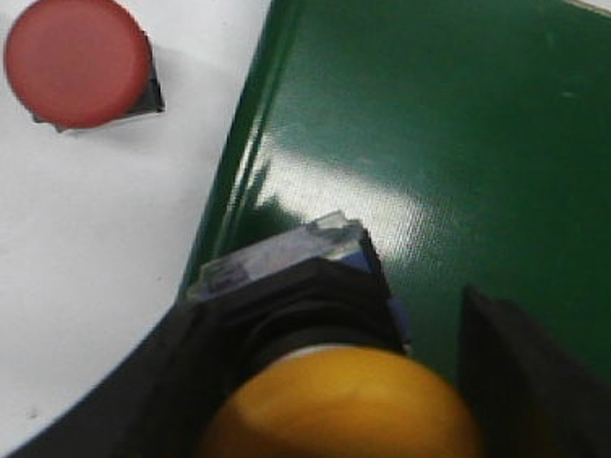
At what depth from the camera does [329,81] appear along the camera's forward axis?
23.4 centimetres

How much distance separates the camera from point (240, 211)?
23.4cm

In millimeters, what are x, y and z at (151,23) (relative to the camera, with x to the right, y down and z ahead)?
(-57, -76, 293)

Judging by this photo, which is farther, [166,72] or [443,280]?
[166,72]

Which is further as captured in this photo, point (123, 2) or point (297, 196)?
point (123, 2)

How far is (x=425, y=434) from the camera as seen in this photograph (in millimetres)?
102

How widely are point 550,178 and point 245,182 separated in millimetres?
94

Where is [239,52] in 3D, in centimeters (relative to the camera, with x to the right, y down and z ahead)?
(-2.5, -6.7, 29.7)

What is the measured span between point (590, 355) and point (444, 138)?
83 mm

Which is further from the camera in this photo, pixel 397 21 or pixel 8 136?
pixel 8 136

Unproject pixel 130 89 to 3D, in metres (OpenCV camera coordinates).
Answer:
(-0.049, -0.039, 0.223)

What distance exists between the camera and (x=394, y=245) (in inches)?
9.44

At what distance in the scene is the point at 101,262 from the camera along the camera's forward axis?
0.974 feet

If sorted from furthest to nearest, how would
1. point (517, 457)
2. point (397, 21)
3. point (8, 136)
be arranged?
point (8, 136)
point (397, 21)
point (517, 457)

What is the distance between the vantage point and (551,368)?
10.0cm

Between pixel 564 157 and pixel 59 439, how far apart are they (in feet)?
0.648

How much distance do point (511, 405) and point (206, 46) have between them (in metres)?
0.222

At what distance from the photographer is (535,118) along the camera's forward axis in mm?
242

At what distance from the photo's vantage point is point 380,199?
238 millimetres

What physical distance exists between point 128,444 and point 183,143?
0.732 feet

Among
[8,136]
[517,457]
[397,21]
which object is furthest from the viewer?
[8,136]

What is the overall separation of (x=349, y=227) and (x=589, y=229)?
12.1 cm

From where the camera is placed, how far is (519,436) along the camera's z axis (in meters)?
0.100
